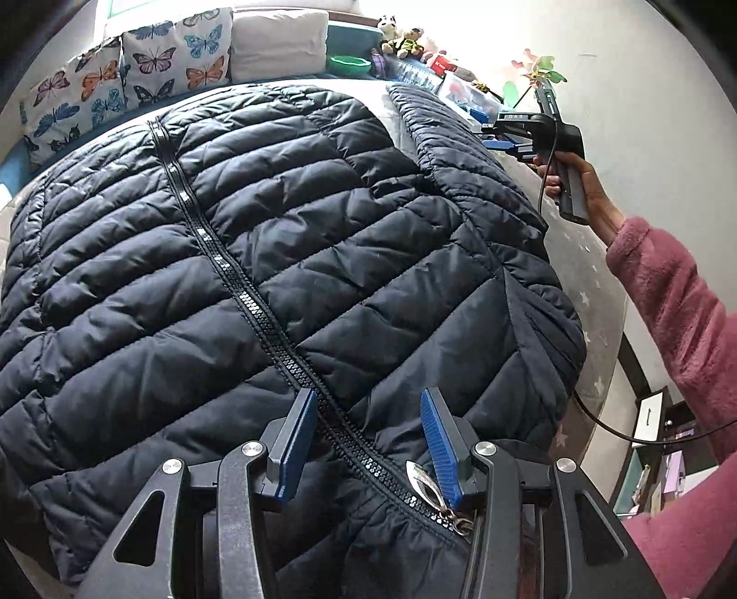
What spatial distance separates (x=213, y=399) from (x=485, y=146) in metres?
0.467

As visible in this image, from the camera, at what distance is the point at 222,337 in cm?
13.2

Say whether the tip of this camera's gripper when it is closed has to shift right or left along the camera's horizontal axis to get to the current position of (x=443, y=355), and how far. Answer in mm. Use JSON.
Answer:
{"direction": "right", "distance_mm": 41}

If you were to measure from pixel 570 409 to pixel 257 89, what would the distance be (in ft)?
1.727

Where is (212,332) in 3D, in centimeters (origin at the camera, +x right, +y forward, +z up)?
(-8.2, 13.0, -0.6)

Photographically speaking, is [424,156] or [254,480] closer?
[254,480]

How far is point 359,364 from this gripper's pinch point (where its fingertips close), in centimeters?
2.5

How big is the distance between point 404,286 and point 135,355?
16.2 centimetres

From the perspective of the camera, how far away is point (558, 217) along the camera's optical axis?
1.300 ft

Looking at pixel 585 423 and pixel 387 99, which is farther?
pixel 387 99

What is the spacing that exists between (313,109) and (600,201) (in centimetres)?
36.8

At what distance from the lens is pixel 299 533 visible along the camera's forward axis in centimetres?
9.7

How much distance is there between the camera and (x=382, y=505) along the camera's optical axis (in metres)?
0.116

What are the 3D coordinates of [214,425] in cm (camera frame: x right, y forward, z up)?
(-7.2, 11.0, -4.8)

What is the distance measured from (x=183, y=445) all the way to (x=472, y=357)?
0.162 metres

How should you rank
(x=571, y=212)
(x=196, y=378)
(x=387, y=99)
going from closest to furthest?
1. (x=196, y=378)
2. (x=571, y=212)
3. (x=387, y=99)

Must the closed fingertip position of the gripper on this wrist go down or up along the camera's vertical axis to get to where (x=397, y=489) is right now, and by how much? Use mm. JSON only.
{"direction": "down", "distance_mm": 49}

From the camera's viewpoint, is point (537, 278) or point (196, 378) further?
point (537, 278)

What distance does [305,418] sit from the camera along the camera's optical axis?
10.0cm

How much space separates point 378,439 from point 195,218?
7.47 inches

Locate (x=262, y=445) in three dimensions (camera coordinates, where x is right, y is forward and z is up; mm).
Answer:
(-34, 78, -39)

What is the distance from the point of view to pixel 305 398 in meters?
0.110

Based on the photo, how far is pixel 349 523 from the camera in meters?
0.109

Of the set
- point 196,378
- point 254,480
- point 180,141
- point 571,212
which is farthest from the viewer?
point 571,212

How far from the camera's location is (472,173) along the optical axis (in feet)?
0.808

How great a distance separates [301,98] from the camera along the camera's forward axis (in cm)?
25.0

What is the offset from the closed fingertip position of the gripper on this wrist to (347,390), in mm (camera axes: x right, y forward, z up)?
(-13, 15, -2)
